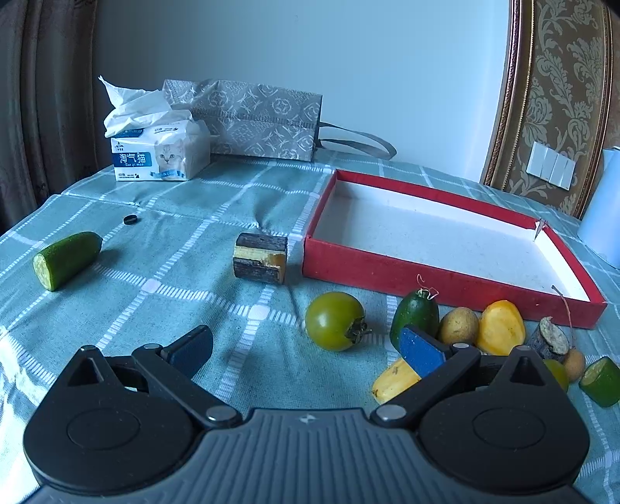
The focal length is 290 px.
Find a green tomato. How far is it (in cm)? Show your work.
Location: (334, 317)
Edges: (305, 326), (364, 316)
Size in pixels = √((364 − 305)² + (326 − 316)²) = 60 px
True size ≈ 3.3 cm
Distance from the camera = focal length × true size ÷ size in pixels = 290 × 3.3 ÷ 60 = 15.9 cm
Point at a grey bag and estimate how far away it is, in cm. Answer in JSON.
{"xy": [250, 119], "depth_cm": 44.2}
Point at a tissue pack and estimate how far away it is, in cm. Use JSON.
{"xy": [175, 151], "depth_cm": 33.8}
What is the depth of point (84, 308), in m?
0.165
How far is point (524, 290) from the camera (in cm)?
18.0
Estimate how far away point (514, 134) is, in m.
0.531
